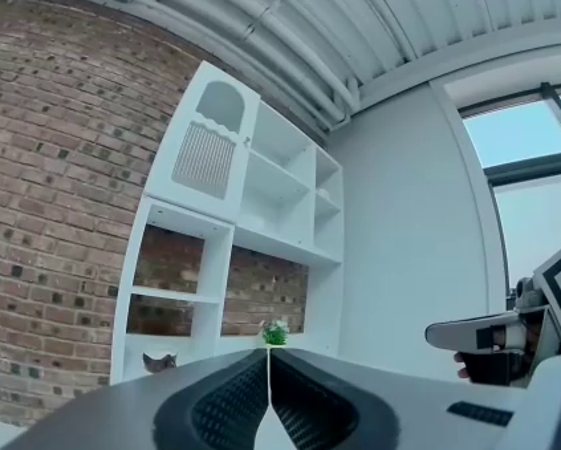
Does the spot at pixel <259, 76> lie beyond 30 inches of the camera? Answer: Yes
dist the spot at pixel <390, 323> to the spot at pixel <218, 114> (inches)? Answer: ~52.0 inches
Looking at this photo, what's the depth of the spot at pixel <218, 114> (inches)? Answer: Its depth is about 28.2 inches.
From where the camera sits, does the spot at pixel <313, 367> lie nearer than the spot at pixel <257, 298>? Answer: Yes
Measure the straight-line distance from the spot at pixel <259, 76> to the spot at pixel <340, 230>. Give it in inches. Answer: Straight line: 49.6 inches.
